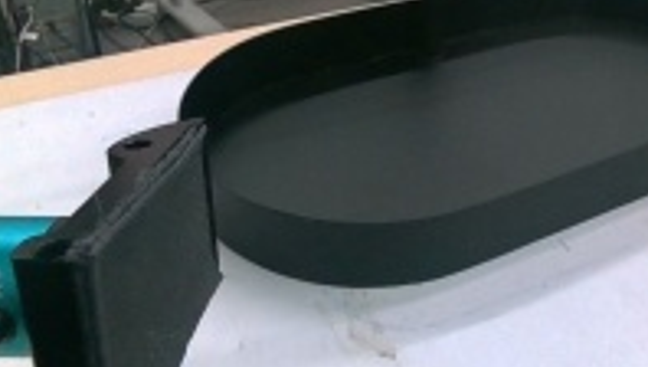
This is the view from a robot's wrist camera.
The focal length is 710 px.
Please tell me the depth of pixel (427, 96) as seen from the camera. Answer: The depth is 0.350 m.
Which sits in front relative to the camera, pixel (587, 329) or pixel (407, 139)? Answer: Pixel (587, 329) is nearer.
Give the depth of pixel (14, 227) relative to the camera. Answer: Maybe 0.085 m.
